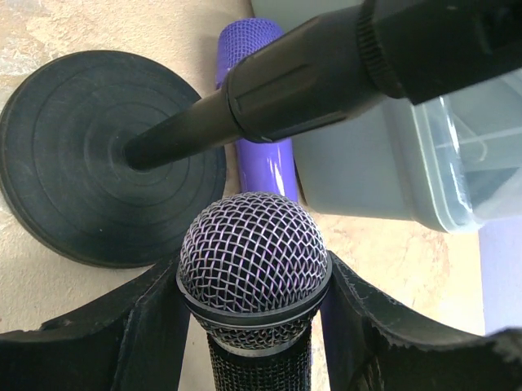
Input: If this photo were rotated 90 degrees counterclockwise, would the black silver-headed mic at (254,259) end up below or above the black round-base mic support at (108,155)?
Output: above
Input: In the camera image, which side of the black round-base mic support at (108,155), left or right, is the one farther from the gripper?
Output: left
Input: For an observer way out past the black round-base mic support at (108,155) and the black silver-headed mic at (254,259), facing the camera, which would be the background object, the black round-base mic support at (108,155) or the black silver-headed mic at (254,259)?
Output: the black silver-headed mic
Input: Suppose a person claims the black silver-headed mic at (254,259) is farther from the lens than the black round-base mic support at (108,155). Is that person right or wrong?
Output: wrong
